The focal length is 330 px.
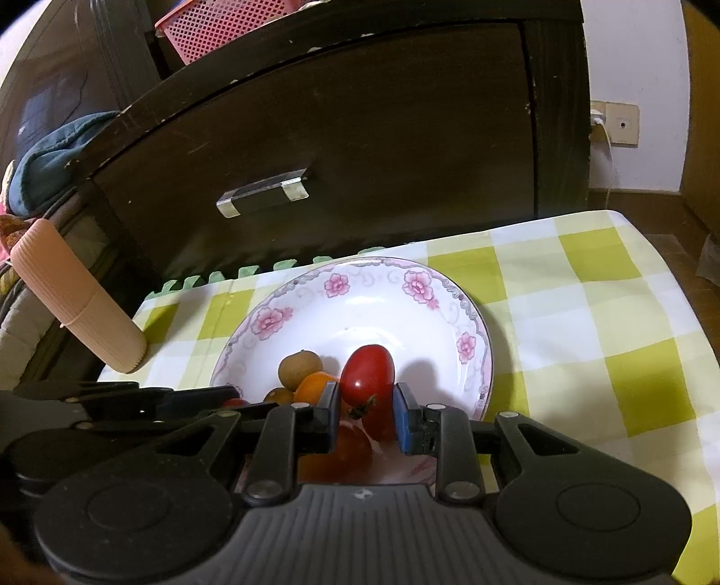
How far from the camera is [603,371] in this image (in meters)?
0.165

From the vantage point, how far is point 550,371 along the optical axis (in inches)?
7.07

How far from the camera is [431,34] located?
0.529ft

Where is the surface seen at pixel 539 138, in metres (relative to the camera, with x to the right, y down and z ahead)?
(0.132, -0.129, 0.200)

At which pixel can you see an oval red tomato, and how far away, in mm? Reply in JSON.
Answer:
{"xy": [367, 380], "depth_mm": 140}

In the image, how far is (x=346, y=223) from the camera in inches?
11.56

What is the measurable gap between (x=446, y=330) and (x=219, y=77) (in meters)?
0.256

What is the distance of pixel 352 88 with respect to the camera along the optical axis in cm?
20.2

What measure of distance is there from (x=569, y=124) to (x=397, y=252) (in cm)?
18.2

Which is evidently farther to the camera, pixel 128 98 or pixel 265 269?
pixel 128 98

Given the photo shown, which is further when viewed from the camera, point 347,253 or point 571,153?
point 347,253

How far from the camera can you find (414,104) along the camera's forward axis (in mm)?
204

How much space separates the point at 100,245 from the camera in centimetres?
36.0

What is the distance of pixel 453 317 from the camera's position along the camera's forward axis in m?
0.203

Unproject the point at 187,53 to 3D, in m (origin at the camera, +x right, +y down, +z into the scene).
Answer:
(-0.278, -0.410, 0.356)

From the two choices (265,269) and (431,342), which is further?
(265,269)

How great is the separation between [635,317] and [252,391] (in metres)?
0.273

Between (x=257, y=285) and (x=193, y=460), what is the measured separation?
10.93 inches

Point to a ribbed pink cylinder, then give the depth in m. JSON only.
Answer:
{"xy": [77, 302], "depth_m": 0.229}
